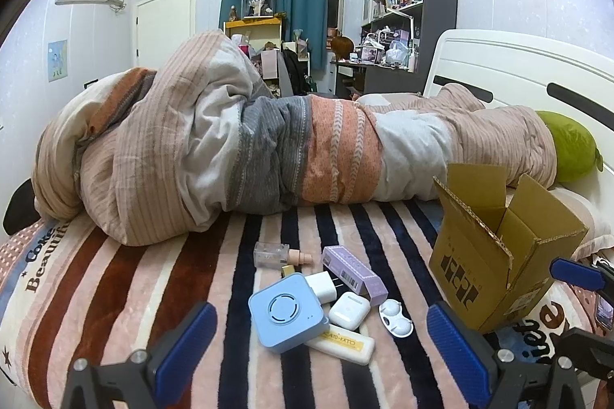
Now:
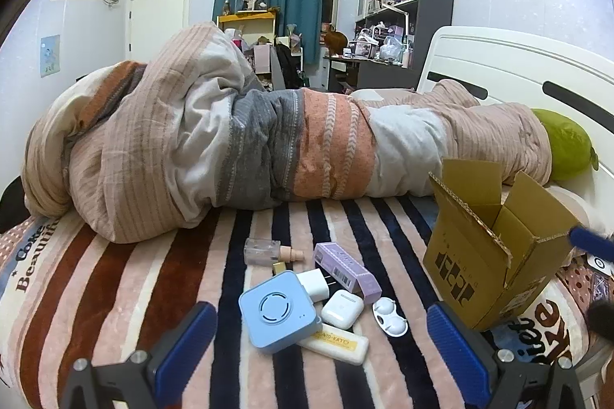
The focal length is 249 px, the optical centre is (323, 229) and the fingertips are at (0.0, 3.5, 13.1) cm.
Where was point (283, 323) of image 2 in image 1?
[291, 323]
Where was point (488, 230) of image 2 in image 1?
[490, 233]
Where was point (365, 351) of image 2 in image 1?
[370, 351]
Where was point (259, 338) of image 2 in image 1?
[268, 338]
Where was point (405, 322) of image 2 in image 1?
[410, 323]
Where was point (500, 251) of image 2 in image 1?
[502, 253]
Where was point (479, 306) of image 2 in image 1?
[484, 308]
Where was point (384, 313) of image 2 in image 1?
[390, 315]
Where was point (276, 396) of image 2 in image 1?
[284, 395]
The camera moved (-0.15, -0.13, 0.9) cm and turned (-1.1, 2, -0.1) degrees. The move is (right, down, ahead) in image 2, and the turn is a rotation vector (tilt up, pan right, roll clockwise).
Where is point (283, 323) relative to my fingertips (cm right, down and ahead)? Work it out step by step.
Match in image 1: (291, 323)
Lens distortion: small
Corrected for the turn = (291, 323) rotated by (1.1, -2, 0.1) degrees = (282, 318)
Shift in y = 318 − 323 = -5 px, too small to triangulate
Depth ≈ 25.4 cm
Right of the camera ≈ -4.3 cm
Down from the camera ≈ 10.1 cm
Offset = (right, down, depth) − fingertips = (-4.3, 10.1, 25.4) − (0.0, 3.5, 13.1) = (-4.3, 6.6, 12.3) cm
Between the fingers? no
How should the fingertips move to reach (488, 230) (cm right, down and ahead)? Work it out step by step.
Match in image 1: (490, 233)
Lens distortion: too large to triangulate
Depth ≈ 19.4 cm
Right of the camera ≈ 15.3 cm
Down from the camera ≈ 0.1 cm
Offset = (right, down, depth) − fingertips = (15.3, 0.1, 19.4) − (0.0, 3.5, 13.1) = (15.3, -3.4, 6.3) cm
Between the fingers? no
